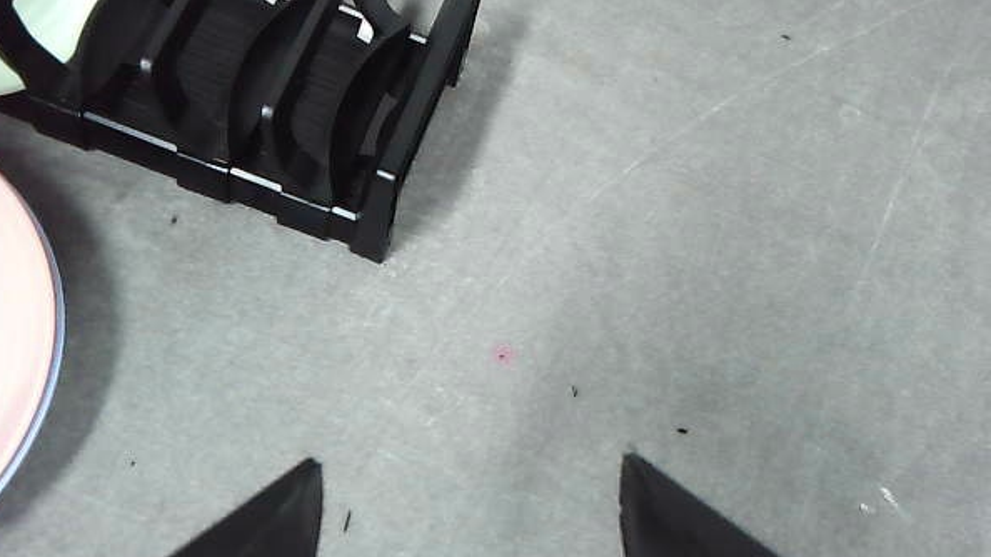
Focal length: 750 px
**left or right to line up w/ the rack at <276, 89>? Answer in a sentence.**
To bring the tool in line with the rack at <276, 89>, nudge it left.

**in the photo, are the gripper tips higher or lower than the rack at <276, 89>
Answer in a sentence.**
The gripper tips are lower in the photo.

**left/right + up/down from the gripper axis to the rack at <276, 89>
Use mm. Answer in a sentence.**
The in-plane displacement from the gripper axis to the rack at <276, 89> amounts to 73 millimetres left and 44 millimetres up.

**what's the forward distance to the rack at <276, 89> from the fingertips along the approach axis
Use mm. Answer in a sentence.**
The along-axis distance from the fingertips to the rack at <276, 89> works out to 186 millimetres.

